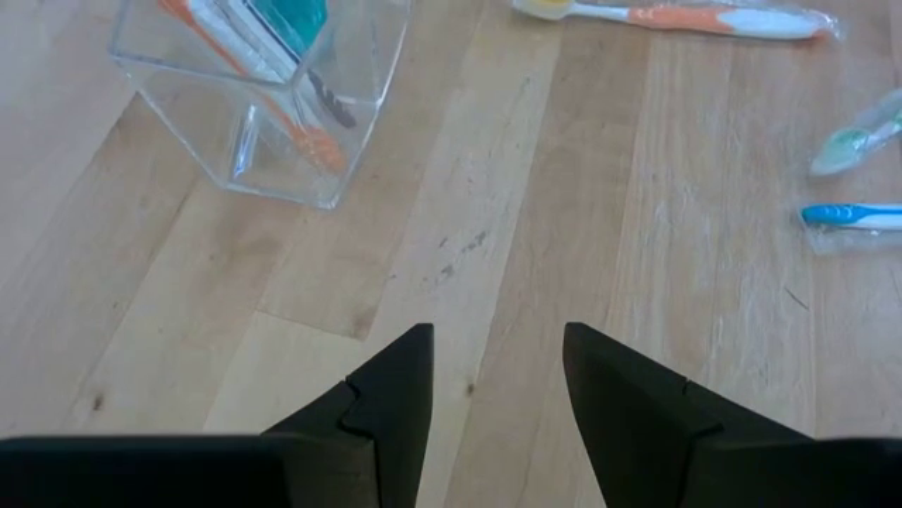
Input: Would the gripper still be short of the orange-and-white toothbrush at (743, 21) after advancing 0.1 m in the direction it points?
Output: yes
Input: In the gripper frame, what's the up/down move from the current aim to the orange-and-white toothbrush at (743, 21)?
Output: 0.093 m up
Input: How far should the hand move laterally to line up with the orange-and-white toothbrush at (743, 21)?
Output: 0.149 m right
